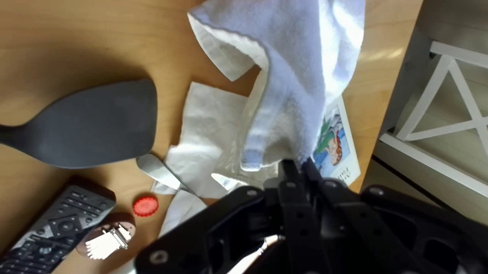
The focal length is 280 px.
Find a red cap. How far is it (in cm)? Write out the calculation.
Pixel: (145, 206)
Edges: (132, 206), (158, 206)
Size in the image = 158 - 132 = 26 px
True size ~ 3.3 cm
Depth = focal length * true size / size in the image = 280 * 3.3 / 26 = 35.5 cm
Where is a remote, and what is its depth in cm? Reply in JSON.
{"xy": [60, 228], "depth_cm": 30.1}
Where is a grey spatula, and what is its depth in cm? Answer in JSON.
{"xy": [102, 124], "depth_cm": 27.3}
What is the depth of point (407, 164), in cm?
107.7
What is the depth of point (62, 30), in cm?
23.8
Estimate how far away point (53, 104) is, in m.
0.231
